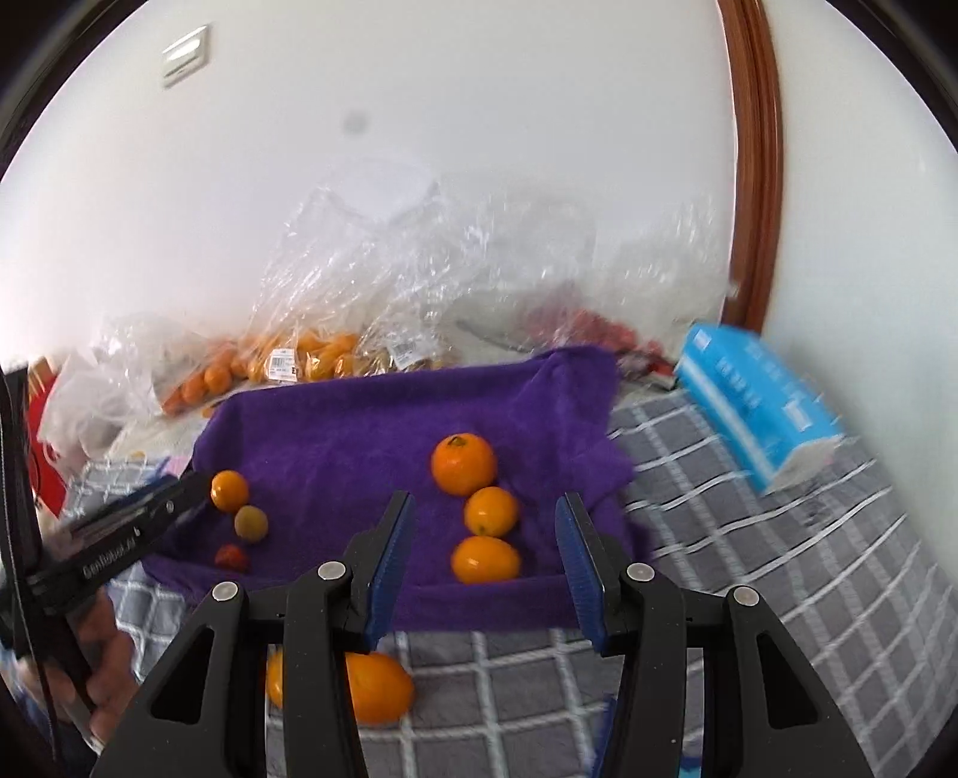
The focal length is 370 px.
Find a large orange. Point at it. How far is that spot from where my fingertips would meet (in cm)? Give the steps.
Where the fingertips would meet: at (489, 509), depth ≈ 12.9 cm
Large orange: at (490, 511), depth ≈ 20.8 cm
Ahead = object depth − fingertip depth = 20.8 − 12.9 = 7.9 cm
Right of the fingertips ≈ 0.1 cm
Down from the fingertips ≈ 2.3 cm
Total distance = √(ahead² + right² + down²) = √(7.9² + 0.1² + 2.3²) = 8.2 cm
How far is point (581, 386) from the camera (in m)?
0.313
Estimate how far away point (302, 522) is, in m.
0.233
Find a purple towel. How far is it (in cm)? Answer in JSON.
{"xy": [324, 455], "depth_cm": 28.8}
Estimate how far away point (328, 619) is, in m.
0.056
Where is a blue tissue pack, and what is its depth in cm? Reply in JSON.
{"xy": [776, 428], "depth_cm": 19.8}
